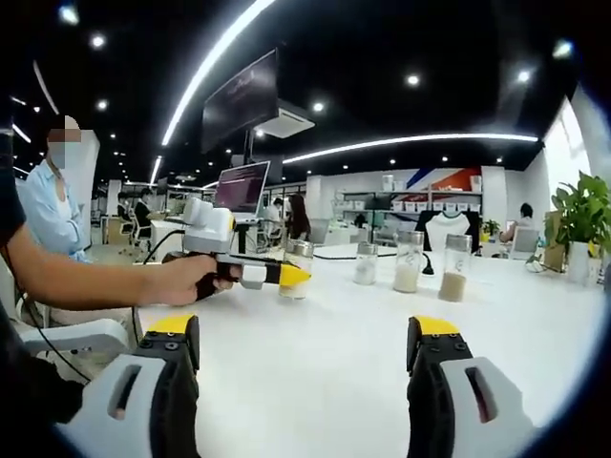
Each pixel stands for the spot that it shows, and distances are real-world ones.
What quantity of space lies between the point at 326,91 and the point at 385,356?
10.810ft

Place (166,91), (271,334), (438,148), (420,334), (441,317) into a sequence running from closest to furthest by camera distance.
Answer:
(420,334), (271,334), (441,317), (166,91), (438,148)

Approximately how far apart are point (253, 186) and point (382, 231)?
158.73 inches

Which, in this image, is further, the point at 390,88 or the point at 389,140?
the point at 389,140

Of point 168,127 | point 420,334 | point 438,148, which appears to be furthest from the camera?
point 438,148

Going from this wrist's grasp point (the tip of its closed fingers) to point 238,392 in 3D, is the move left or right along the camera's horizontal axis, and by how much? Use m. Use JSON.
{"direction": "left", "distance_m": 0.060}

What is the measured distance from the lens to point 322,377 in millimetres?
135

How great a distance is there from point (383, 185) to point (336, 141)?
1.780 meters

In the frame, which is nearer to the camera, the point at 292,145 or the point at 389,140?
the point at 389,140

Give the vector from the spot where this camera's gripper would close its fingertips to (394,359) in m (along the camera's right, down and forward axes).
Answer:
(0.078, 0.073, 0.025)

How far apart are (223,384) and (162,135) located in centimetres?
520.2

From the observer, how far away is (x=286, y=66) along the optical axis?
2006 mm

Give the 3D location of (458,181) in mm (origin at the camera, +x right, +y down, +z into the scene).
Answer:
(3812, -1160, 3777)

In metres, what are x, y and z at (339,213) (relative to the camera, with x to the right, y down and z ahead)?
(1.039, -0.456, 5.806)

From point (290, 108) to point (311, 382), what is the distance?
3.251m

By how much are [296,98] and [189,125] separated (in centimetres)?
231.6

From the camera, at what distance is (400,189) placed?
484.4cm

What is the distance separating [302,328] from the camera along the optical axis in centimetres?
22.2

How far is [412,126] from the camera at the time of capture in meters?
3.215

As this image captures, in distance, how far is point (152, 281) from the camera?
0.652 feet

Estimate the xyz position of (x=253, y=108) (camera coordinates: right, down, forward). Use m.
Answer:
(-0.195, -0.469, 0.665)

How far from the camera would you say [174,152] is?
4.428m

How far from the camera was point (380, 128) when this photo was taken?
3.546 m

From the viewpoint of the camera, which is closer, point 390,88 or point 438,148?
point 390,88

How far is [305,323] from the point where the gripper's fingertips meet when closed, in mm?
125

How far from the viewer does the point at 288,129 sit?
324.2cm

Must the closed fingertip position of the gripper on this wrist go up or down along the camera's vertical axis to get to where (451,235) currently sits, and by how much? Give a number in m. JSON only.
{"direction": "up", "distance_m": 0.044}
